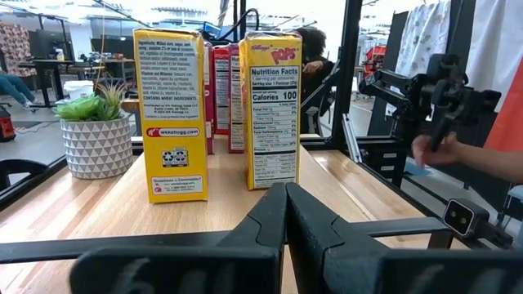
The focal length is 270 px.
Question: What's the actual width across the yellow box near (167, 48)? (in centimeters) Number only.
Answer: 4.1

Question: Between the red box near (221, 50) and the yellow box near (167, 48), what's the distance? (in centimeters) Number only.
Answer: 20.6

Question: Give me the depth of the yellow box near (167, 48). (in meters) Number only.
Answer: 0.167

